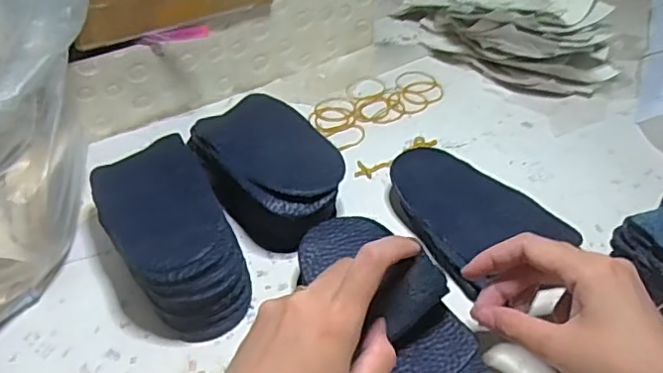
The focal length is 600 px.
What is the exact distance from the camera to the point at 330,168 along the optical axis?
1.487ft

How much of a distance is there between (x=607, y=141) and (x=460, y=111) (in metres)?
0.134

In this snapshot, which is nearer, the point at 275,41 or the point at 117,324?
the point at 117,324

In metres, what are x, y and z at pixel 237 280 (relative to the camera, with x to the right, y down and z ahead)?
(-0.063, 0.063, 0.403)

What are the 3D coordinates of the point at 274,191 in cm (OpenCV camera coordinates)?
(-4.1, 0.4, 43.2)

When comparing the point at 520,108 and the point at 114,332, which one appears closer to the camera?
the point at 114,332

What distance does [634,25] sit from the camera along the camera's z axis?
0.673m

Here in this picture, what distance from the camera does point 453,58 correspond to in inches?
25.45

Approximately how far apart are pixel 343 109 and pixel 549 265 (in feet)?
1.021

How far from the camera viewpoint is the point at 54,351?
415mm

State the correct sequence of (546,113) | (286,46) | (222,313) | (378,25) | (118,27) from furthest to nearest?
1. (378,25)
2. (286,46)
3. (546,113)
4. (118,27)
5. (222,313)

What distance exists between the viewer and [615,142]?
0.533m

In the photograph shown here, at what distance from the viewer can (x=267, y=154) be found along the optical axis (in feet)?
1.521

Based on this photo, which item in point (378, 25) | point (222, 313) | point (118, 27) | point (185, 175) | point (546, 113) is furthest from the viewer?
point (378, 25)

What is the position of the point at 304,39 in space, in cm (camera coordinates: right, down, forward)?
(-2.9, -15.4, 63.2)

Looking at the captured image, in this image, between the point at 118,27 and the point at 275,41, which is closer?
the point at 118,27

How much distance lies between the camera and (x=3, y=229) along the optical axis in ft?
1.304

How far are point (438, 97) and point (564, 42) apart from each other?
0.128m

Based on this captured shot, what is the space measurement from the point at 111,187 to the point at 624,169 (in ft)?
1.366

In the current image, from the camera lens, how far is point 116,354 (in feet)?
1.347

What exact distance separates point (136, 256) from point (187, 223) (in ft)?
0.127

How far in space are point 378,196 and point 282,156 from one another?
3.64 inches

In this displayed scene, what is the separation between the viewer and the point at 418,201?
0.461 metres
